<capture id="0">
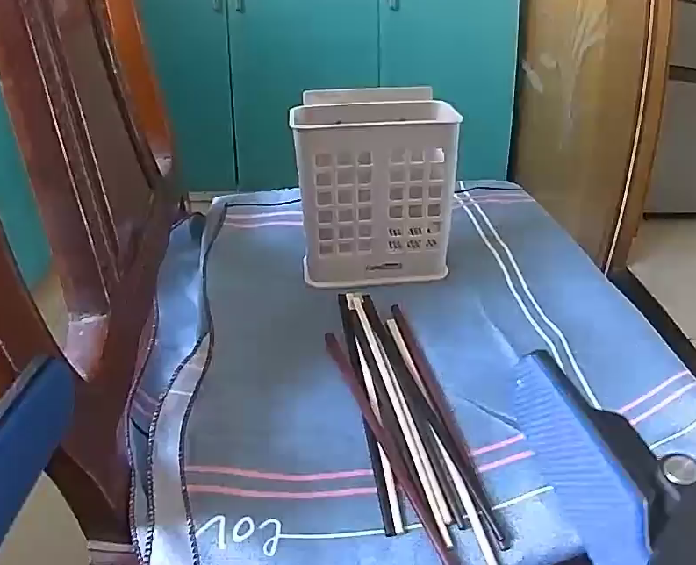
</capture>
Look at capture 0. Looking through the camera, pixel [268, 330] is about 0.438 m away.
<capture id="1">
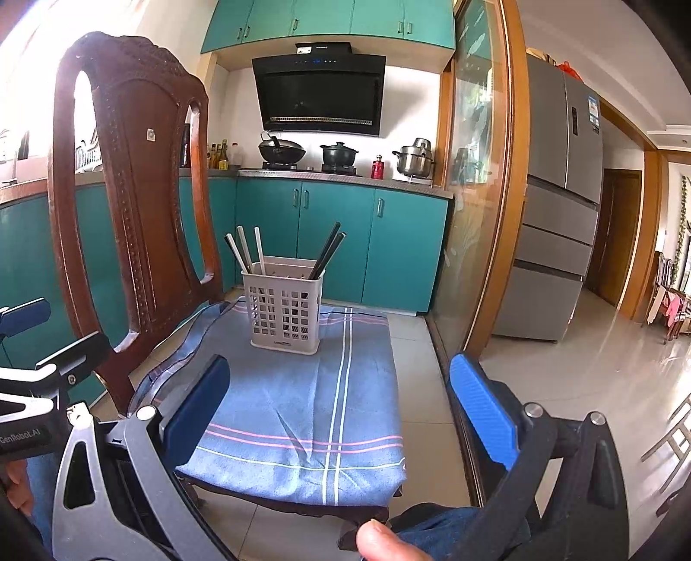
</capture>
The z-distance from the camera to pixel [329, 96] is 1.526 m.
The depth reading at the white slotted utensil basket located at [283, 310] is 0.472 m.
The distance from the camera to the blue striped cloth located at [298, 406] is 0.365 m.
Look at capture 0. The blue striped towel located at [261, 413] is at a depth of 0.361 m.
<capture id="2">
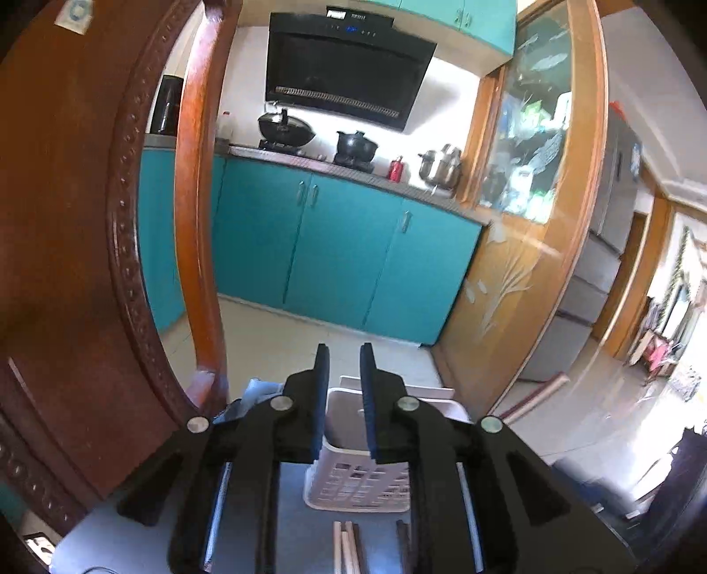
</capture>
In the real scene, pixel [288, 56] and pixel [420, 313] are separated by 1.637 m, point to point.
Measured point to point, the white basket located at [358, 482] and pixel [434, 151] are 1.638 m apart.
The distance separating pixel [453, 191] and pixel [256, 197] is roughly 1.206 m.
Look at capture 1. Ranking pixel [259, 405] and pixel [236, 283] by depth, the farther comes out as pixel [236, 283].
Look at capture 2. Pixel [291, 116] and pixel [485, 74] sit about 1.351 m from each other.
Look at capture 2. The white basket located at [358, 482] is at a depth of 0.213 m.
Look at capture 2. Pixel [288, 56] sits 1.114 m from the camera.
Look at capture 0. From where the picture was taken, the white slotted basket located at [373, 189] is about 0.457 m away.
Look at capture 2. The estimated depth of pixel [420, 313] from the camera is 1.379 m.
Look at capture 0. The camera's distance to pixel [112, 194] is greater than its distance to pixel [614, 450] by 0.261 m.
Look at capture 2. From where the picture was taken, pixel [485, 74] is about 1.219 m away.
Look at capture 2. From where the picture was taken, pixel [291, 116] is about 1.145 m away.
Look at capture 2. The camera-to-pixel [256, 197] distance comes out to 1.178 m.
